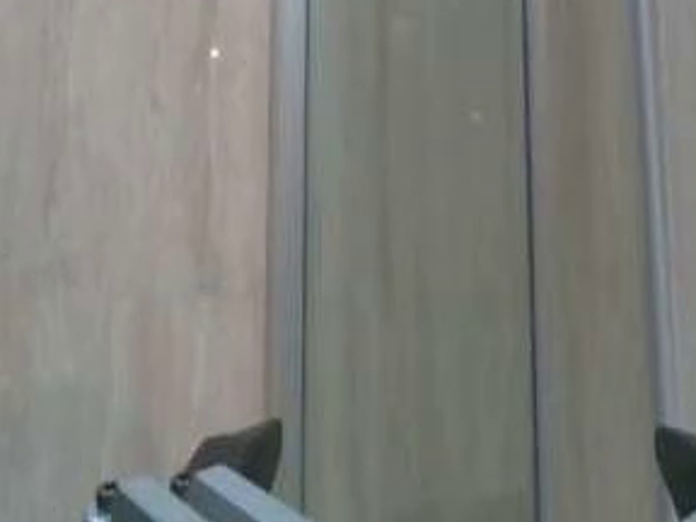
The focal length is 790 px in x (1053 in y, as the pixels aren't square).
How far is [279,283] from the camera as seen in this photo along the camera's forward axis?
0.657 m

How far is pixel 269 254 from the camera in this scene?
663 mm

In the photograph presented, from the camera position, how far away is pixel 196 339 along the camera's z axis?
62.7cm

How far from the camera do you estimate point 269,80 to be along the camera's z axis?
67.6cm

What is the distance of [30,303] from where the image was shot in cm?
56.3

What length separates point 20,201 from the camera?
0.563 m

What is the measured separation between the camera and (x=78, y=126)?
0.587 meters
